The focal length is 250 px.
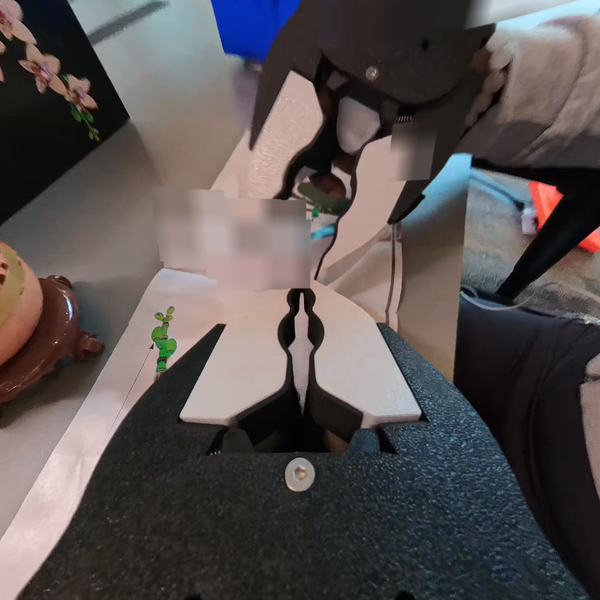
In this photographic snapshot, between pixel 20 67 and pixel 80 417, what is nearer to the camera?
pixel 80 417

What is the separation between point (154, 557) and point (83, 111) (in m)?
0.356

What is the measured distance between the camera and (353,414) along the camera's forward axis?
65 millimetres

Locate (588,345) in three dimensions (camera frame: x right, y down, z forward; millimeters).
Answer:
(281, 44, 246)

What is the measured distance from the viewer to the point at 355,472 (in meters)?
0.050

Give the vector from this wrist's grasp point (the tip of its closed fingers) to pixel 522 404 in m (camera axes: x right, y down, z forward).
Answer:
(0.213, 0.108, 0.096)

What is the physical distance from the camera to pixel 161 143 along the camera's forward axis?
0.272m

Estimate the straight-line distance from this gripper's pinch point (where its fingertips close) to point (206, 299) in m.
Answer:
0.077

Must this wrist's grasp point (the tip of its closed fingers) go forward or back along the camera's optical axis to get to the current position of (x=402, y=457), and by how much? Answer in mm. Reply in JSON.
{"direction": "back", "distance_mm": 92}

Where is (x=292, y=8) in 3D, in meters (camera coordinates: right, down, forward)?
(-0.009, -0.326, 0.282)

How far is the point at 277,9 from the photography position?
287 millimetres

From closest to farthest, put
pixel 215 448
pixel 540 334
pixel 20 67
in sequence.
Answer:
pixel 215 448, pixel 20 67, pixel 540 334

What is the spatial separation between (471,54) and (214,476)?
0.577 feet

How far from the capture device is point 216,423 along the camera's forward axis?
0.063 metres

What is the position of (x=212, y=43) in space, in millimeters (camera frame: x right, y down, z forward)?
(-138, -405, 398)

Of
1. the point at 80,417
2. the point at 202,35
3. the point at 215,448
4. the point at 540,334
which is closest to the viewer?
the point at 215,448

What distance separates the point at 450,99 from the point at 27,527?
11.10 inches

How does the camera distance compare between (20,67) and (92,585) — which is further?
(20,67)

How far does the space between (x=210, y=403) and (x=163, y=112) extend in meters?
0.372

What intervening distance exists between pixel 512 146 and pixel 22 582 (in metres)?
0.383

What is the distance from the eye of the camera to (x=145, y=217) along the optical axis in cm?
22.0

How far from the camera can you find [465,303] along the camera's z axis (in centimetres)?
31.1

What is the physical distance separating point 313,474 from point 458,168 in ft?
0.981

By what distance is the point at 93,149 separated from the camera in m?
0.264

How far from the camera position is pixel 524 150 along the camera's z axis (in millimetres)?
196

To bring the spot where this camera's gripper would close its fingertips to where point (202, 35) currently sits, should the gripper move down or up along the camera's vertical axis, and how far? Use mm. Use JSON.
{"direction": "up", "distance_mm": 425}
